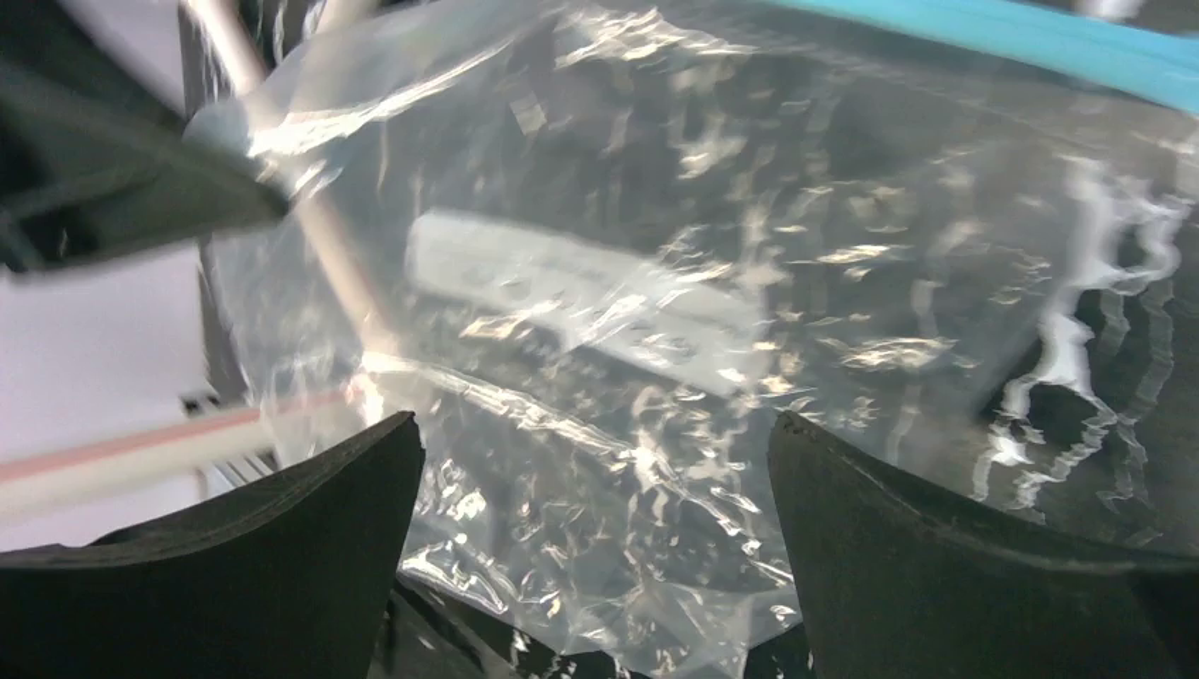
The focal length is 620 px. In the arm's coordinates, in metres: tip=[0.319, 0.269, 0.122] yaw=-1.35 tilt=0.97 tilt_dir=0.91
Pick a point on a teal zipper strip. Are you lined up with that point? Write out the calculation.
Teal zipper strip: at (1143, 62)
Spot straight below the gripper: (789, 356)
Offset right in the picture ≈ 0.089 m
Offset up in the picture ≈ 0.088 m
Picture right, in the arm's axes = (cos(yaw), sin(yaw)) = (cos(-1.35), sin(-1.35)) = (0.219, -0.976)
Picture up, in the arm's axes = (-sin(yaw), cos(yaw)) = (0.976, 0.219)
Move = offset right × picture right + offset up × picture up = 0.089 × (0.219, -0.976) + 0.088 × (0.976, 0.219) = (0.105, -0.068) m
Target = tip + move = (0.319, 0.269) + (0.105, -0.068) = (0.424, 0.201) m
Length of the move = √(0.105² + (-0.068)²) = 0.125 m
Lined up (within 0.02 m)? 0.125 ≥ 0.02, so no
